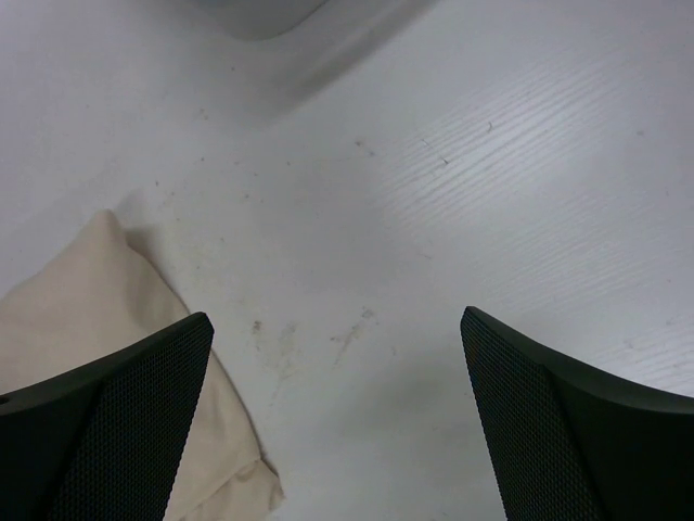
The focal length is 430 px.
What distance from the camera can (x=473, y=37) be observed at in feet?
0.965

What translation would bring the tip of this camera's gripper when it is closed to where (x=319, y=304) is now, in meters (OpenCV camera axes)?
(-0.019, 0.012, 0.191)

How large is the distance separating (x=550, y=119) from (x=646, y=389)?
24.9cm

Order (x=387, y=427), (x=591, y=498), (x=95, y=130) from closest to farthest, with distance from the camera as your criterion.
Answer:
1. (x=591, y=498)
2. (x=387, y=427)
3. (x=95, y=130)

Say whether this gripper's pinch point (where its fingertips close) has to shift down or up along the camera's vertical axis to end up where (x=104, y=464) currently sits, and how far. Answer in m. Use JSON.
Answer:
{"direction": "down", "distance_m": 0.022}

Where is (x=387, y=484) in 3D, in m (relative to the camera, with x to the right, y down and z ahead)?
(0.030, 0.172, 0.331)

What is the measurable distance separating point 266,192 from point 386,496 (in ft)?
0.852

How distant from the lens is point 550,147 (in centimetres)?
28.2

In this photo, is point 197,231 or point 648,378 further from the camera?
point 197,231

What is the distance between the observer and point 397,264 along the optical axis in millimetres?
319

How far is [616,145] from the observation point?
271 millimetres

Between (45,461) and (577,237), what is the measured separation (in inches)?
11.65

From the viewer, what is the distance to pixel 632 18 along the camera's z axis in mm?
264

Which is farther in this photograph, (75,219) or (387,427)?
(75,219)

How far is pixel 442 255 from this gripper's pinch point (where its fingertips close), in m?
0.177

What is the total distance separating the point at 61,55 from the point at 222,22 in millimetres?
205

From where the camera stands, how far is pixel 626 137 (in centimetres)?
26.9

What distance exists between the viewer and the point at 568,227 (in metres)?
0.282

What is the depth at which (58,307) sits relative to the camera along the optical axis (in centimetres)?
38.5

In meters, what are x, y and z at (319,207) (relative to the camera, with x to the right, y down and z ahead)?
(-0.023, -0.044, 0.336)

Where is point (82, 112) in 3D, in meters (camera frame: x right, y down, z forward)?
(-0.256, -0.147, 0.407)

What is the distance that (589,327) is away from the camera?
0.921 ft

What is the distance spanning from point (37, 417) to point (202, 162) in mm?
328

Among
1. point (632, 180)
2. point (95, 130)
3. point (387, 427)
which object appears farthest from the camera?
point (95, 130)

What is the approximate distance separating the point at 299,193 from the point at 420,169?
0.097 m

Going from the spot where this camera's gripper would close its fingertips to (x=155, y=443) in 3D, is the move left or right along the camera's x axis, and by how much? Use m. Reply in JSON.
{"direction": "left", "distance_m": 0.045}
